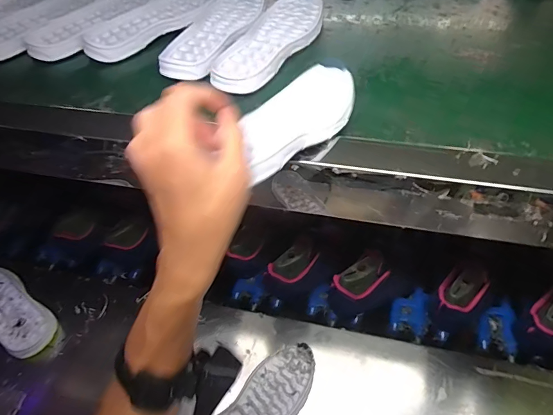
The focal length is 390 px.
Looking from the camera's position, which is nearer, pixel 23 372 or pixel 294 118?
pixel 294 118

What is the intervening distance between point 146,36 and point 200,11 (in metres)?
0.092

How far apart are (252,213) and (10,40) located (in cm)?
43.5

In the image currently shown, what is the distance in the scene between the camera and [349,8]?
573mm

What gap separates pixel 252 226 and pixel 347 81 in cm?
34.0

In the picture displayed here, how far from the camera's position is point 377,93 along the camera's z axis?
1.463 feet

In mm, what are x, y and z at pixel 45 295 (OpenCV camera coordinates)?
(-418, 159, 711)

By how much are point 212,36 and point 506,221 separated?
1.414ft

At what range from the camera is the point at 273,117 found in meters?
0.392

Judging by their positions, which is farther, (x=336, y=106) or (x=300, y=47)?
(x=300, y=47)

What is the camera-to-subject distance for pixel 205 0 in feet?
1.986

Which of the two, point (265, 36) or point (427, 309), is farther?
point (427, 309)

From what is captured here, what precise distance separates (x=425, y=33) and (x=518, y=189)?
27.8 centimetres

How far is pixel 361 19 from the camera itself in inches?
21.60

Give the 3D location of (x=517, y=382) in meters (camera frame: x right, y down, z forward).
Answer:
(0.336, 0.245, 0.538)

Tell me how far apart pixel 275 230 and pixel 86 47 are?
0.401 meters

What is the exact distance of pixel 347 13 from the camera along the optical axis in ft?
1.844

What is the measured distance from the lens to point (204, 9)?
58.8 cm

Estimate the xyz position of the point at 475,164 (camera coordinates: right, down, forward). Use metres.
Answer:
(0.185, -0.040, 0.359)

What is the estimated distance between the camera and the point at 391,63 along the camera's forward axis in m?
0.481

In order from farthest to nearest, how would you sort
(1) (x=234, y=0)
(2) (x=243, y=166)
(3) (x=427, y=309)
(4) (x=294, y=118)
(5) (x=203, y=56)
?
1. (3) (x=427, y=309)
2. (1) (x=234, y=0)
3. (5) (x=203, y=56)
4. (4) (x=294, y=118)
5. (2) (x=243, y=166)

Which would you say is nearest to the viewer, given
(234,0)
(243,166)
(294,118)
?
(243,166)

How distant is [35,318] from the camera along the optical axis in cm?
66.7
